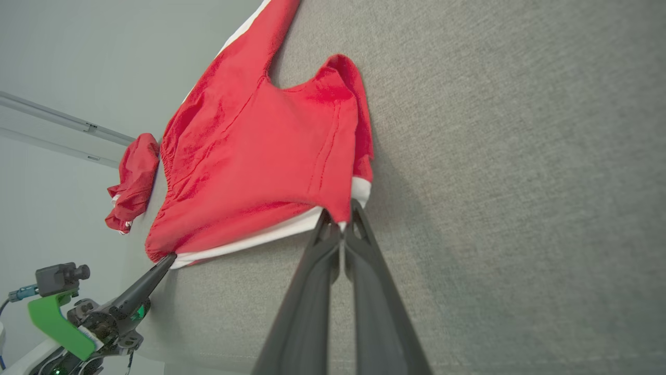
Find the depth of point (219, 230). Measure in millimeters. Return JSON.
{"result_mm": 245}

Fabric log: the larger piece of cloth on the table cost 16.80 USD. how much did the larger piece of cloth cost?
It cost 16.80 USD.

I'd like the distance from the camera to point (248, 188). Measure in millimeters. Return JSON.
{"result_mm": 217}

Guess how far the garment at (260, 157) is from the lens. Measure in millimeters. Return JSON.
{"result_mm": 215}

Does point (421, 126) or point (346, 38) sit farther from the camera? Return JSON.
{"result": "point (346, 38)"}

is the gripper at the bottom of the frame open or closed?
It's closed, or nearly so, with the fingertips together at the edge of the cloth.

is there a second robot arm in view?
Yes, another arm with a gripper is visible at the lower left.

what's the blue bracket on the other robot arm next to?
The bracket on that arm is green, not blue, and it's next to a small black camera-like device.

